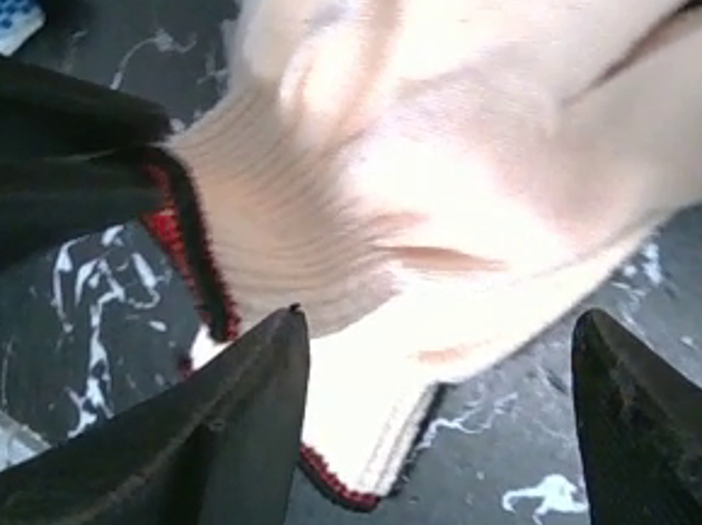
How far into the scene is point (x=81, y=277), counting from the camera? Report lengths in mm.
approx. 320 mm
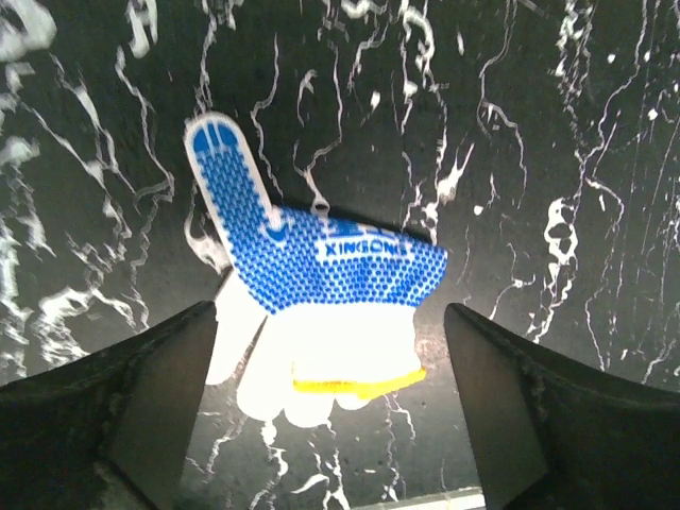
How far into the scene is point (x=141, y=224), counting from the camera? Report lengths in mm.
approx. 216 mm
